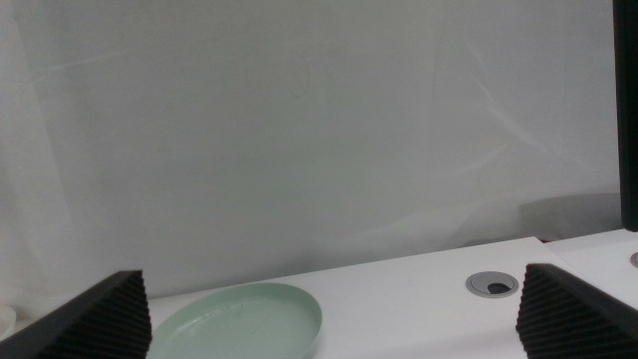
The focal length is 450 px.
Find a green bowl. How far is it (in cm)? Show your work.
Pixel: (239, 319)
Edge pixels: (164, 320), (321, 320)
Apparent size = 321 - 164 = 157 px
True size ~ 18.0 cm
Depth = focal length * true size / apparent size = 450 * 18.0 / 157 = 51.6 cm
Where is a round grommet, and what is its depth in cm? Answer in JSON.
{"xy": [492, 284], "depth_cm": 51.0}
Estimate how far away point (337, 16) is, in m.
0.546
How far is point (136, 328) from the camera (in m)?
0.113
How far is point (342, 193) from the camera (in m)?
0.612
